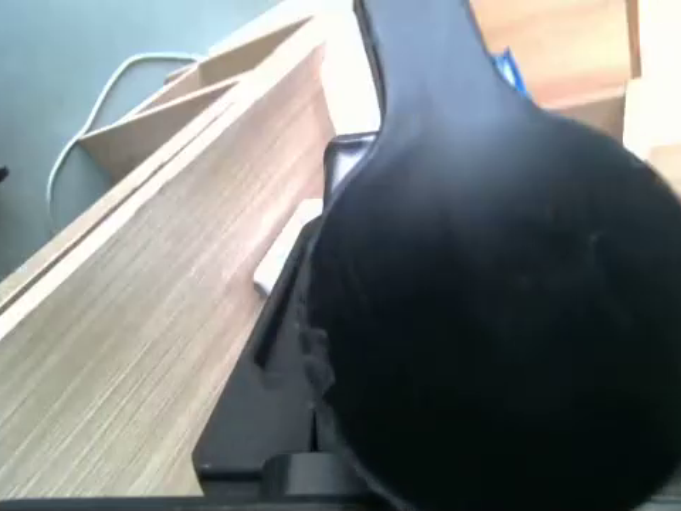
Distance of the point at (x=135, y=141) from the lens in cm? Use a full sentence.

Along the camera's viewing axis, the point at (x=135, y=141) is 88.6 centimetres out.

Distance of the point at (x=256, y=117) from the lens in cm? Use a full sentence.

Along the camera's viewing axis, the point at (x=256, y=117) is 39.0 centimetres out.

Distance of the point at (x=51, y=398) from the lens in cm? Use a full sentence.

Along the camera's viewing axis, the point at (x=51, y=398) is 26.3 centimetres out.

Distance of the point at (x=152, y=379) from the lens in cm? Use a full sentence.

Along the camera's viewing axis, the point at (x=152, y=379) is 31.0 centimetres out.

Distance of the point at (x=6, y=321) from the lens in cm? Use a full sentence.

Along the camera's viewing axis, the point at (x=6, y=321) is 25.1 centimetres out.

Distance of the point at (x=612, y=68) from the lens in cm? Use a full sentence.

Along the camera's viewing axis, the point at (x=612, y=68) is 74.5 centimetres out.

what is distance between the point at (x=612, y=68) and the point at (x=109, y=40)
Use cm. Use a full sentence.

The 3D distance between the point at (x=612, y=68) and the point at (x=109, y=40) comes to 99.6 centimetres.

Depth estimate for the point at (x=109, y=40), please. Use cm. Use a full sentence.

In this image, the depth of the point at (x=109, y=40) is roughly 101.5 centimetres.

